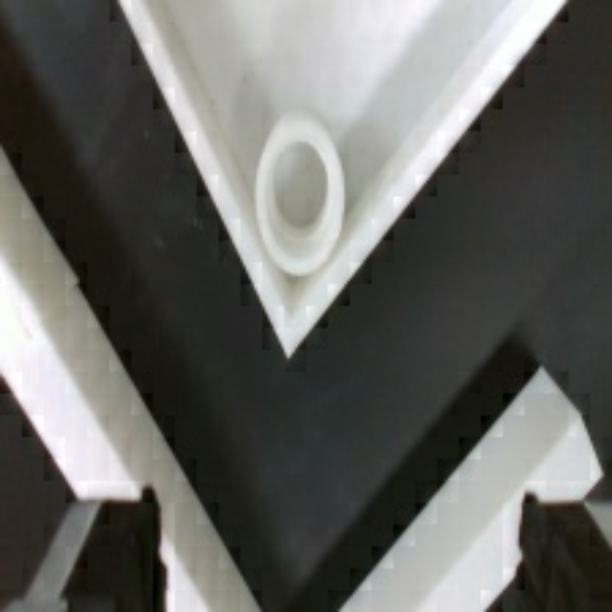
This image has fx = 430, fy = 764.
Input: Estimate the camera's range to the round socket seen at <299, 192>. Give it in mm. A rough figure will do. Say it as you would aloud.
Output: One hundred sixty-nine millimetres.
Input: Estimate the camera's range to the spot at <315, 463>. Give it in mm. A rough figure will do. Say it as you would aloud.
Output: Two hundred three millimetres.
Input: Estimate the camera's range to the spot at <4, 96>. Give it in mm. A rough figure will do. Say it as you would aloud.
Output: One hundred seventy-two millimetres.
Input: Estimate the camera's range to the spot at <323, 326>. Give it in mm. A rough figure will do. Say it as you would aloud.
Output: One hundred ninety-one millimetres.
